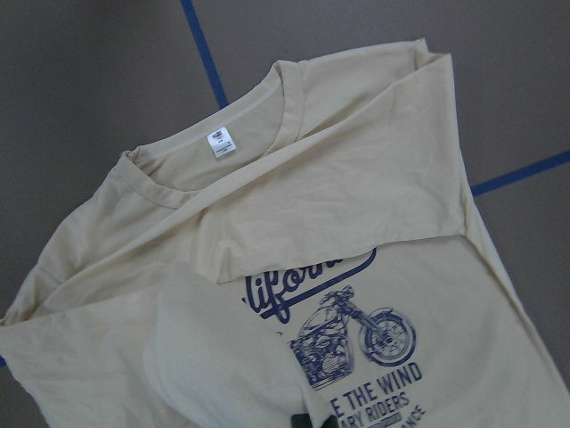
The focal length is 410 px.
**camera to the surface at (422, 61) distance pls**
39 centimeters.

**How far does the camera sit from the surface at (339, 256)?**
40 centimeters.

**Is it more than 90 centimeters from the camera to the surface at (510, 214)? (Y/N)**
N.

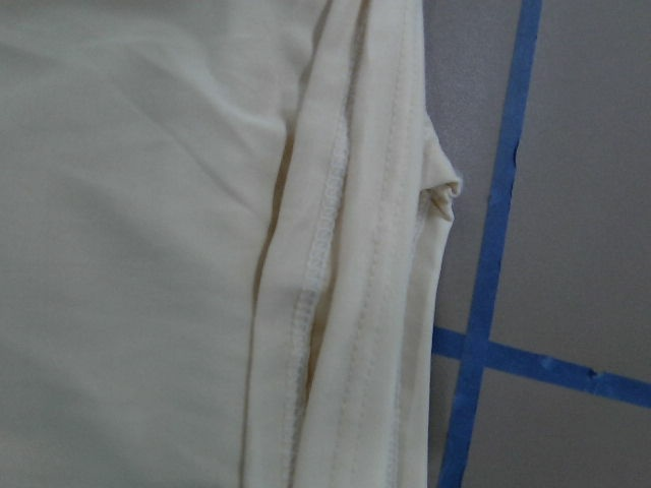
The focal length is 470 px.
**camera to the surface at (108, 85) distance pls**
16 centimeters.

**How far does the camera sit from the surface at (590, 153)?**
20 centimeters.

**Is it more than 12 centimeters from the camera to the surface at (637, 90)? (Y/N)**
Y.

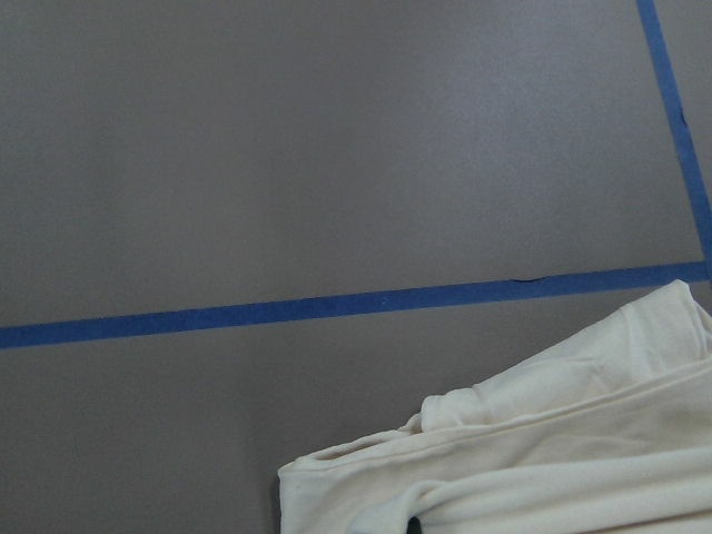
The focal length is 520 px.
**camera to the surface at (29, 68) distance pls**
28 centimeters.

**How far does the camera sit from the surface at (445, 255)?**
26 centimeters.

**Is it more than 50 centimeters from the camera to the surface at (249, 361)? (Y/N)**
N.

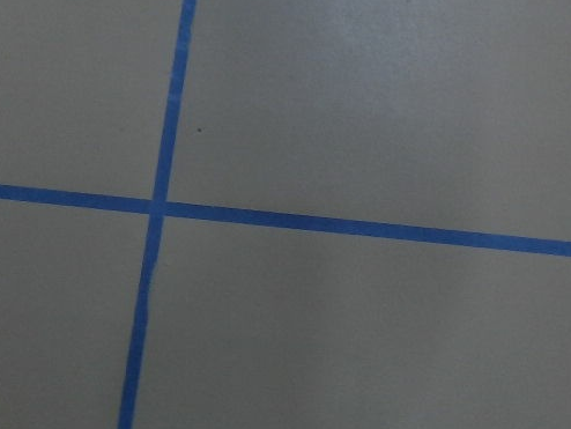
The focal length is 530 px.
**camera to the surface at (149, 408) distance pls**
36 centimeters.

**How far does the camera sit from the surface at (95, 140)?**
38 centimeters.

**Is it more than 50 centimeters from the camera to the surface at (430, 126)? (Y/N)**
N.

